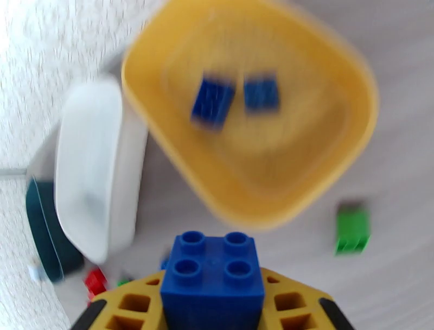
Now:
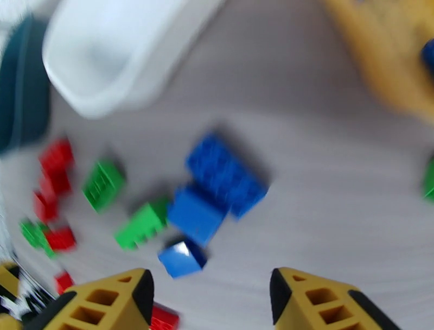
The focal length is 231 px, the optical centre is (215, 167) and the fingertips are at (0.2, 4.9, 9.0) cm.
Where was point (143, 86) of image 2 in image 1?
[118, 237]
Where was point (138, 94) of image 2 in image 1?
[119, 242]
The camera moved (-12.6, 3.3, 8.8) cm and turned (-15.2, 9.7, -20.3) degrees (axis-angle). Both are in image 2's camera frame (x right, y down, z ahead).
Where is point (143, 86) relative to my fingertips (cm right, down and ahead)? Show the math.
In image 1: (118, 237)
Lens distortion: too large to triangulate
Depth ≈ 16.5 cm
Right of the camera ≈ -5.6 cm
Down from the camera ≈ -6.3 cm
Offset = (right, down, depth) - fingertips = (-5.6, -6.3, 16.5) - (0.2, 4.9, 9.0) = (-5.8, -11.2, 7.5) cm
Would the fingertips close on that exact spot? no
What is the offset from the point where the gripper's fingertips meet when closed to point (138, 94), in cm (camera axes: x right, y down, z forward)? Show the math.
In image 1: (119, 242)
Lens distortion: too large to triangulate
Depth ≈ 17.4 cm
Right of the camera ≈ -6.4 cm
Down from the camera ≈ -6.0 cm
Offset = (right, down, depth) - fingertips = (-6.4, -6.0, 17.4) - (0.2, 4.9, 9.0) = (-6.6, -10.9, 8.4) cm
Would the fingertips close on that exact spot? no
